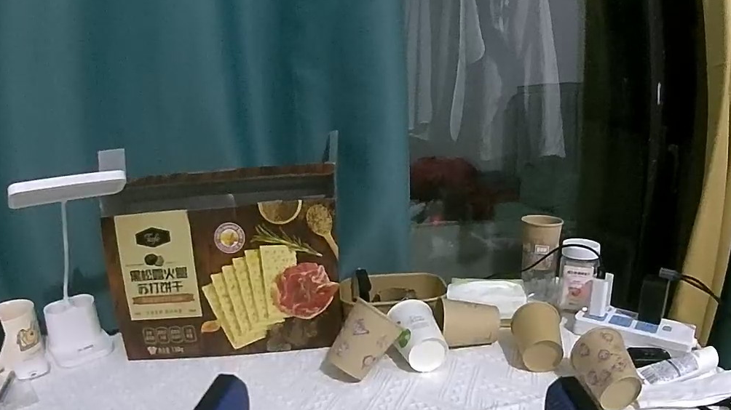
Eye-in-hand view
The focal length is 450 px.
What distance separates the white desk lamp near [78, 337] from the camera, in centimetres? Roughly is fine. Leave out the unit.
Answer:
56
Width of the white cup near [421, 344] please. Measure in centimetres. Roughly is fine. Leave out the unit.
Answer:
6
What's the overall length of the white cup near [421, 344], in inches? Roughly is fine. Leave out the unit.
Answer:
4
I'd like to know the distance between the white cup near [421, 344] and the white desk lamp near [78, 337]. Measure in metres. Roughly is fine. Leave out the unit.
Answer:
0.53
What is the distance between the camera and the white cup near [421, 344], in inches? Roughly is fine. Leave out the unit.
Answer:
22
